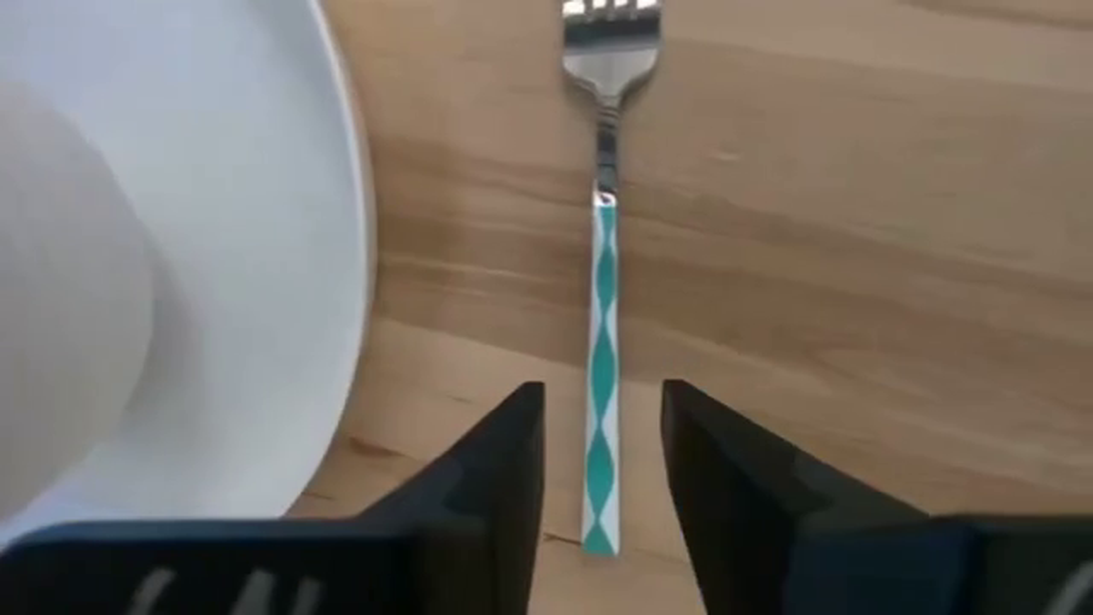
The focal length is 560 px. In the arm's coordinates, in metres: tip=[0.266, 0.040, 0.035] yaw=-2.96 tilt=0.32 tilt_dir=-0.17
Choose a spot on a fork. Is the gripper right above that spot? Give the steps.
Fork: at (600, 257)
Where the gripper would land: (648, 332)
Error right in the picture: about -0.013 m
Error up in the picture: about 0.021 m
Picture right, in the arm's axes = (cos(yaw), sin(yaw)) = (cos(-2.96), sin(-2.96)) = (-0.984, -0.181)
Picture up, in the arm's axes = (-sin(yaw), cos(yaw)) = (0.181, -0.984)
Move = error right * picture right + error up * picture up = -0.013 * (-0.984, -0.181) + 0.021 * (0.181, -0.984) = (0.017, -0.018) m
Target = tip + move = (0.266, 0.040) + (0.017, -0.018) = (0.283, 0.022) m
Length of the move = sqrt(0.017^2 + (-0.018)^2) = 0.025 m
Lined up (within 0.02 m)? 0.025 >= 0.02, so no
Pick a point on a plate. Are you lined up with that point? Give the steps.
Plate: at (239, 222)
Where the gripper would land: (648, 332)
Error right in the picture: about -0.133 m
Error up in the picture: about 0.028 m
Picture right, in the arm's axes = (cos(yaw), sin(yaw)) = (cos(-2.96), sin(-2.96)) = (-0.984, -0.181)
Picture up, in the arm's axes = (-sin(yaw), cos(yaw)) = (0.181, -0.984)
Move = error right * picture right + error up * picture up = -0.133 * (-0.984, -0.181) + 0.028 * (0.181, -0.984) = (0.136, -0.003) m
Target = tip + move = (0.266, 0.040) + (0.136, -0.003) = (0.402, 0.037) m
Length of the move = sqrt(0.136^2 + (-0.003)^2) = 0.136 m
Lined up (within 0.02 m)? 0.136 >= 0.02, so no
